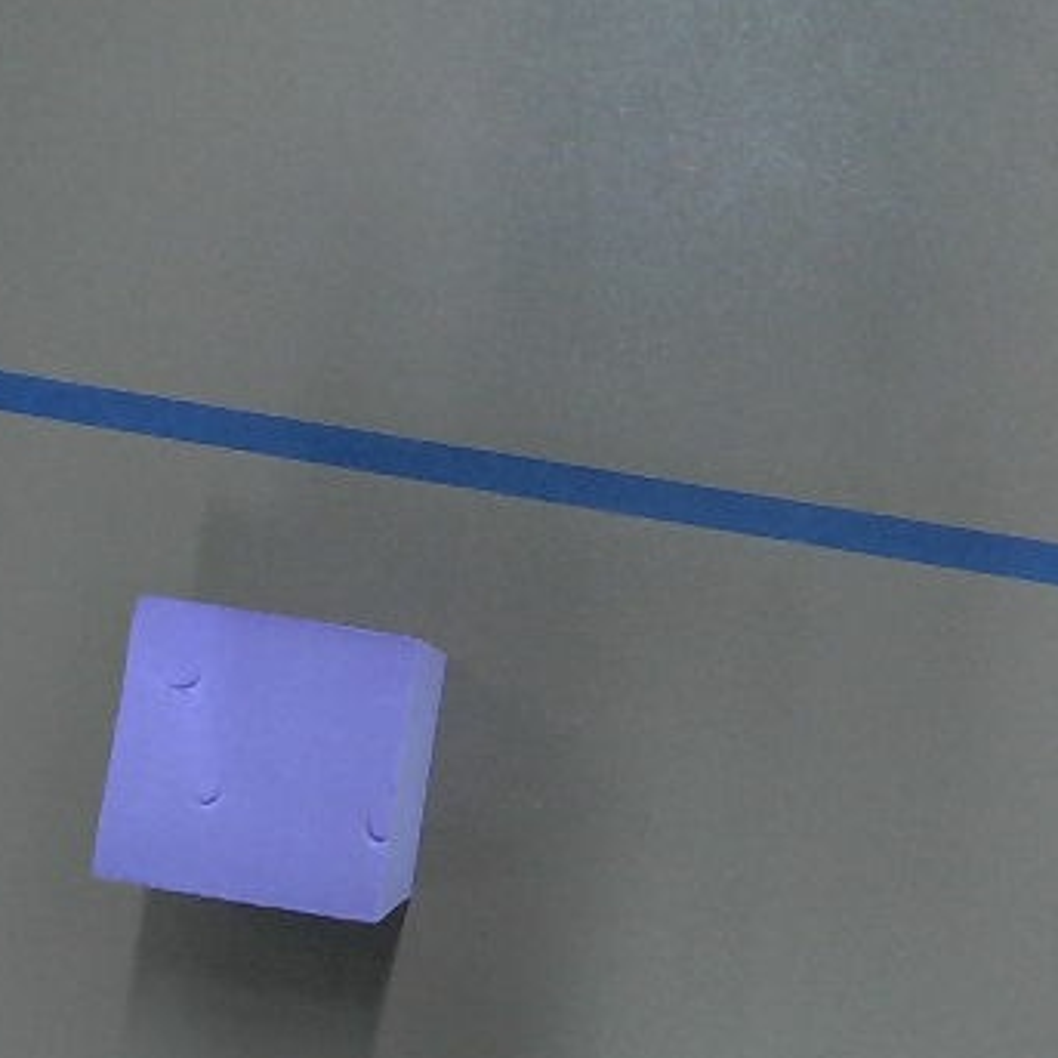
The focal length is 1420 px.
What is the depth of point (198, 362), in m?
0.360
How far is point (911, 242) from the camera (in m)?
0.349
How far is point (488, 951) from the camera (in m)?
0.352
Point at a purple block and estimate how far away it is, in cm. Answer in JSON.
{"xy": [272, 738], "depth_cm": 29.6}
